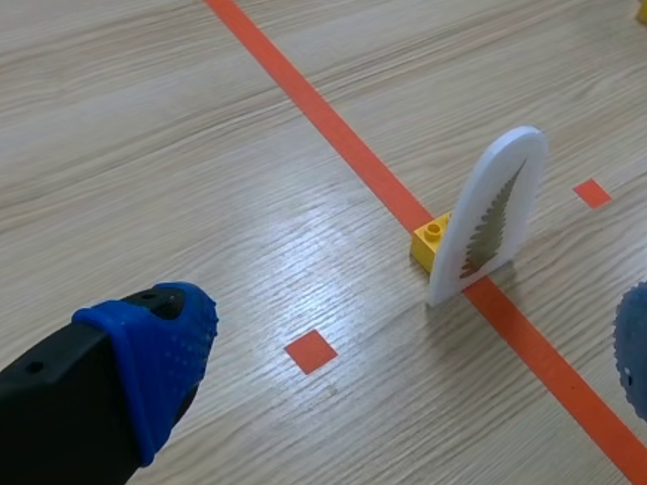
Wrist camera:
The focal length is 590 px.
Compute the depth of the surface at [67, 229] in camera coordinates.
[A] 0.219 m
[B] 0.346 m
[B]
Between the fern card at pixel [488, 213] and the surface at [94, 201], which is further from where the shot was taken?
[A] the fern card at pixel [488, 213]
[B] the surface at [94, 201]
[B]
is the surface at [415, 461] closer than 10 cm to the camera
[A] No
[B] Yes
[A]
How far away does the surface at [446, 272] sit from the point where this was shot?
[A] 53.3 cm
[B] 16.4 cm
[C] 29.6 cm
[C]
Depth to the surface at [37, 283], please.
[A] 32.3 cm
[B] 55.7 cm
[A]
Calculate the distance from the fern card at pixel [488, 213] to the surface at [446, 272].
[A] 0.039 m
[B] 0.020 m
[A]
